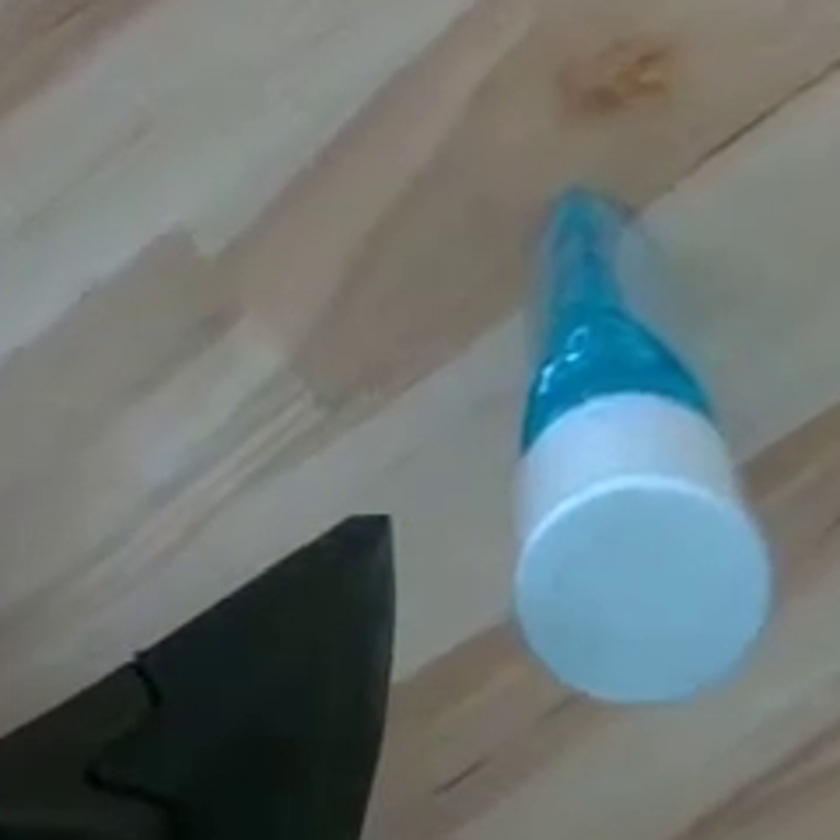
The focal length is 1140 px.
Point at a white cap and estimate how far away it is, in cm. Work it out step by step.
Pixel: (642, 572)
Edge pixels: (644, 397), (644, 701)
Size in the image = 701 - 397 = 304 px
Actual size: about 2.8 cm
Depth = focal length * actual size / size in the image = 1140 * 2.8 / 304 = 10.5 cm
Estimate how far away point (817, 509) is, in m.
0.19
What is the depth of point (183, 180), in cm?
17.3
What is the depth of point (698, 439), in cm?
10.4
